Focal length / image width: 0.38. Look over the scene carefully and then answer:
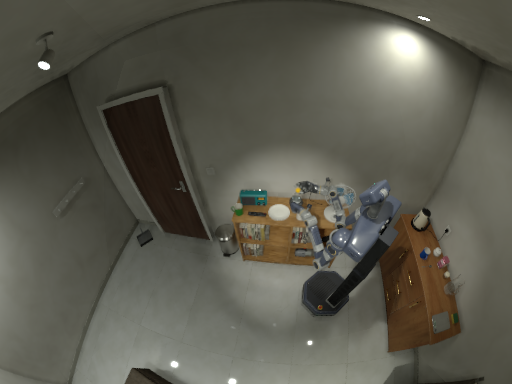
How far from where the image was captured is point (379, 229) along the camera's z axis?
2.818ft

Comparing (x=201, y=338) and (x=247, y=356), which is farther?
(x=201, y=338)

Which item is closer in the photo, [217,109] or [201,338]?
[217,109]

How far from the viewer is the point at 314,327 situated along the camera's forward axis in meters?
1.67

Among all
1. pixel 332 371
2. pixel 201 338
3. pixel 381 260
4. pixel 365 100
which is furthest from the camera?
pixel 381 260

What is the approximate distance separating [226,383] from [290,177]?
7.257 ft

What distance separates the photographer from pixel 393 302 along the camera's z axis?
4.931 ft

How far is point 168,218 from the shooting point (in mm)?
2442

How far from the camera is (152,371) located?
46.83 inches

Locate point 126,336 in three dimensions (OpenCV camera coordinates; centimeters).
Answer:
(-159.5, 178.0, 153.7)

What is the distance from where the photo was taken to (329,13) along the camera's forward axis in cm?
79.6

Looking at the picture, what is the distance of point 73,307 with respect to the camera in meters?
1.37

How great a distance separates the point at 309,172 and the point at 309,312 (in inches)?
57.82

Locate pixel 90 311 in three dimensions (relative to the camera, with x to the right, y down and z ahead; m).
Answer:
(-2.300, 1.661, 1.622)

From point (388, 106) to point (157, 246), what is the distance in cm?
320.9

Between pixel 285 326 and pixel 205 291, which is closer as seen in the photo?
pixel 285 326

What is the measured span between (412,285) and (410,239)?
462 millimetres

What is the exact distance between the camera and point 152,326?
1692 millimetres

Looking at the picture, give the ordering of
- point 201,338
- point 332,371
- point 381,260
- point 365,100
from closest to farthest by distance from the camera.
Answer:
point 365,100 < point 332,371 < point 201,338 < point 381,260

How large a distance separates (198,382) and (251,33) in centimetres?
307.4

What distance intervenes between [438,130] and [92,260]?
4172 millimetres

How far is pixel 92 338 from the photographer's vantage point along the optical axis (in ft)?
4.56

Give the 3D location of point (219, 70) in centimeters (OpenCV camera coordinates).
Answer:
(-26.4, -88.0, 120.0)
